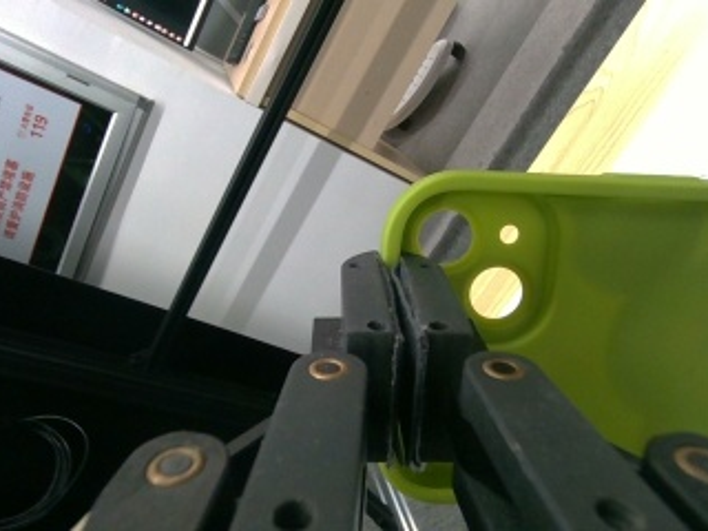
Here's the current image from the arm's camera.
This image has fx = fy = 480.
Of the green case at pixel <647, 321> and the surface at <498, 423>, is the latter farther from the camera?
No
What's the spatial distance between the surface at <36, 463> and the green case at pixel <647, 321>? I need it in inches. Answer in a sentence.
The Euclidean distance from the surface at <36, 463> to the green case at pixel <647, 321> measures 50.4 in.
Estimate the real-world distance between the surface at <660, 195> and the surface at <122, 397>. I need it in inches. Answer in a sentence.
The direct distance between the surface at <660, 195> and the surface at <122, 397> works out to 49.6 in.
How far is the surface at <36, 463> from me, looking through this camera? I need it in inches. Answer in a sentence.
Relative to the camera, the surface at <36, 463> sits at a depth of 40.7 in.
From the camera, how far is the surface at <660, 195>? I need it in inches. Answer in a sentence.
The camera sees the surface at <660, 195> at a depth of 3.5 in.
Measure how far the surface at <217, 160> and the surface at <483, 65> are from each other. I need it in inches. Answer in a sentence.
The distance of the surface at <217, 160> from the surface at <483, 65> is about 38.2 in.
